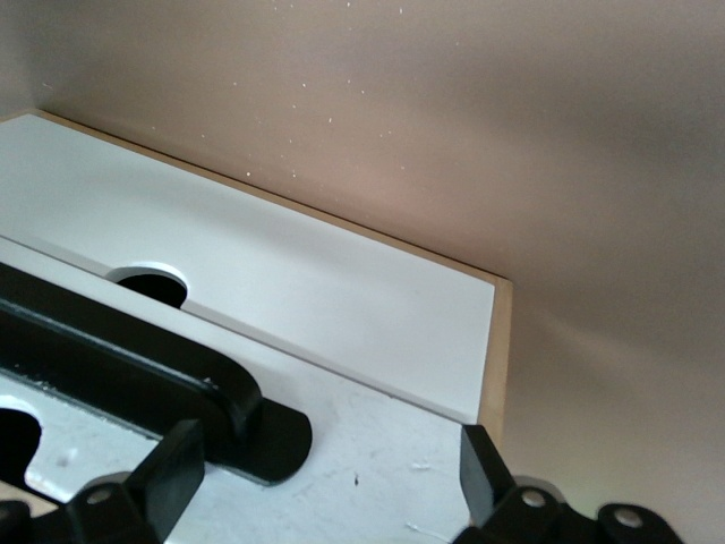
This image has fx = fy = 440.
Quick one: depth of the white panel near (374, 453)? A rough figure will do.
The z-distance from the camera to the white panel near (374, 453) is 17 centimetres.
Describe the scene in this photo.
A white board with a black handle-like bar lies in front of another white panel that has light wood-coloured edges and a round cutout. Behind them is a plain brownish-grey surface dotted with small white specks. Black gripper parts with round metal fasteners reach in along the bottom edge.
I need to know: is pixel (579, 498) nearer the camera than pixel (68, 205) is?
no
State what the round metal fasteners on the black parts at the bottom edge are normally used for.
Holding parts together
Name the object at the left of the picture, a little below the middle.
A black handle-like bar
What is the depth value of pixel (143, 24)? A rough figure will do.
Pixel (143, 24) has a depth from the camera of 24 centimetres.
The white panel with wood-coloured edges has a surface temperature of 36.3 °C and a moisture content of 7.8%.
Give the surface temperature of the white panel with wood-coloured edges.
Its surface temperature is 36.3 °C.
